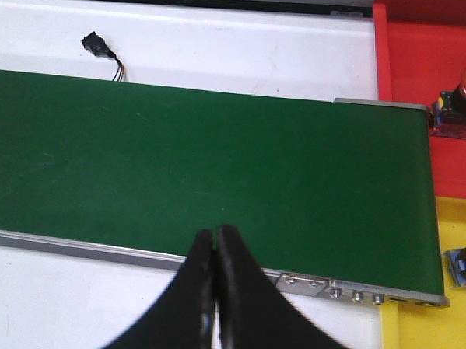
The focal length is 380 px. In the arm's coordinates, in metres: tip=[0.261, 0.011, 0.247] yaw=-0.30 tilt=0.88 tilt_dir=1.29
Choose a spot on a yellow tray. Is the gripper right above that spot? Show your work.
Yellow tray: pixel (409, 327)
Spot straight below the gripper: (231, 323)
Offset right in the picture ≈ 0.142 m
Offset up in the picture ≈ 0.003 m
Picture right, in the arm's axes = (cos(yaw), sin(yaw)) = (cos(-0.30), sin(-0.30)) = (0.955, -0.296)
Picture up, in the arm's axes = (-sin(yaw), cos(yaw)) = (0.296, 0.955)
Move = offset right · picture right + offset up · picture up = 0.142 · (0.955, -0.296) + 0.003 · (0.296, 0.955) = (0.136, -0.039) m
Goal = tip + move = (0.261, 0.011) + (0.136, -0.039) = (0.397, -0.028) m
Distance to move = √(0.136² + (-0.039)²) = 0.141 m
Lined up (within 0.02 m)? 0.141 ≥ 0.02, so no
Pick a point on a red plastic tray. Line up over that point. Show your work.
Red plastic tray: pixel (420, 24)
Spot straight below the gripper: (231, 323)
Offset right in the picture ≈ 0.230 m
Offset up in the picture ≈ 0.325 m
Picture right, in the arm's axes = (cos(yaw), sin(yaw)) = (cos(-0.30), sin(-0.30)) = (0.955, -0.296)
Picture up, in the arm's axes = (-sin(yaw), cos(yaw)) = (0.296, 0.955)
Move = offset right · picture right + offset up · picture up = 0.230 · (0.955, -0.296) + 0.325 · (0.296, 0.955) = (0.316, 0.242) m
Goal = tip + move = (0.261, 0.011) + (0.316, 0.242) = (0.577, 0.253) m
Distance to move = √(0.316² + 0.242²) = 0.398 m
Lined up before moving (within 0.02 m)? 0.398 ≥ 0.02, so no
